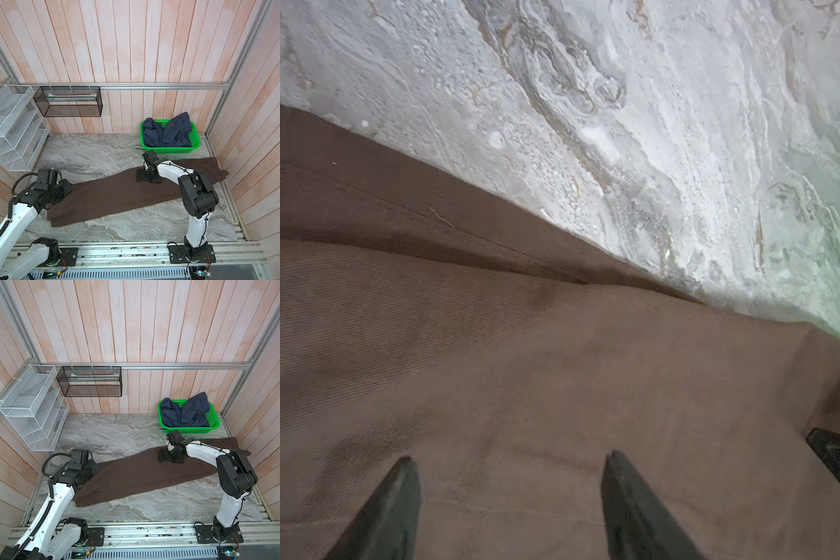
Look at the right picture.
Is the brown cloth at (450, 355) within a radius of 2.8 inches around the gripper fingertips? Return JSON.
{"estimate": false}
